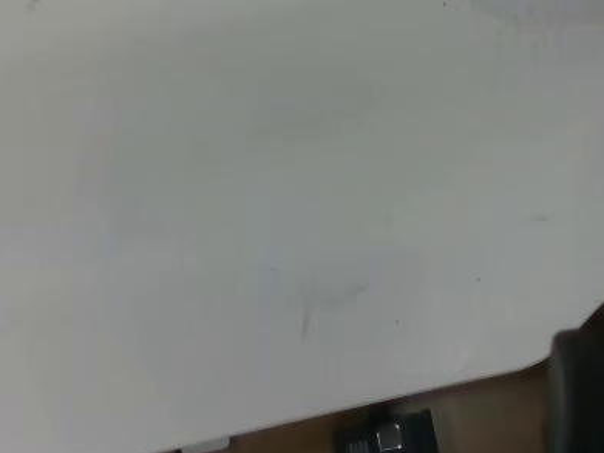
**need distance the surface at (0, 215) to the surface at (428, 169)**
Approx. 7.4 inches

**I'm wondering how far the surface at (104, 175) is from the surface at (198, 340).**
Approx. 3.4 inches

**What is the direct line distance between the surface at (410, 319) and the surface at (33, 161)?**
Approx. 7.1 inches

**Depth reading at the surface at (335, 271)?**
Approx. 16.3 inches

